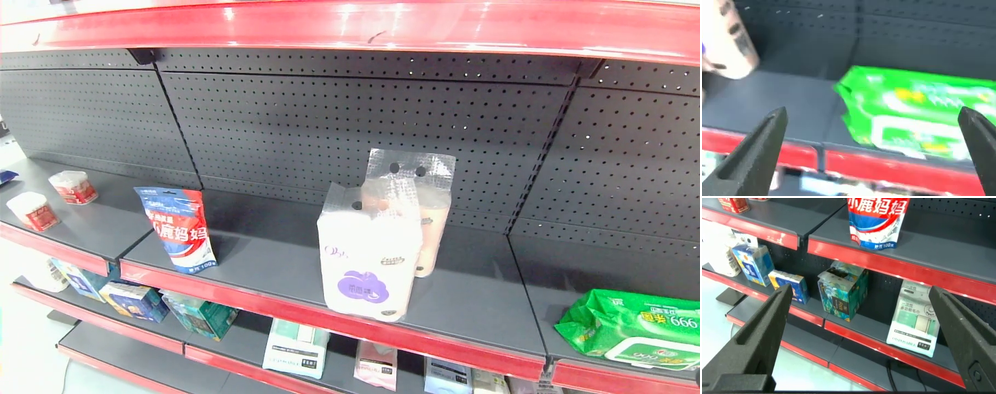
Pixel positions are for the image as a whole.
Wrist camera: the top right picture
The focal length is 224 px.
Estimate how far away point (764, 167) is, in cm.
9.7
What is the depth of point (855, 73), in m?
0.288
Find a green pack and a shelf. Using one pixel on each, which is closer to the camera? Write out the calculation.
Green pack: pixel (930, 116), depth: about 25.8 cm
Shelf: pixel (780, 92), depth: about 40.6 cm
Comparison: 25.8 < 40.6
Closer to the camera: green pack
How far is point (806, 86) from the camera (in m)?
0.414
